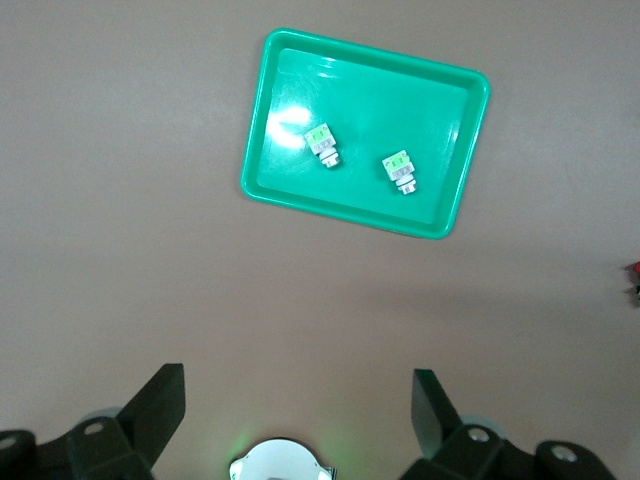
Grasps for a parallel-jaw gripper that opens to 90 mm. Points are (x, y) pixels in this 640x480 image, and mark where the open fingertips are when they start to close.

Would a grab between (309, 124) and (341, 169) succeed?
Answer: Yes

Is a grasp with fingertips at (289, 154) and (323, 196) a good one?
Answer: No

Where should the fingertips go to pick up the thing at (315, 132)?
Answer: [[308, 156], [340, 139]]

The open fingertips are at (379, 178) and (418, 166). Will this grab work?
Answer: Yes

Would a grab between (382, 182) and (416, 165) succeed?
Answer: Yes

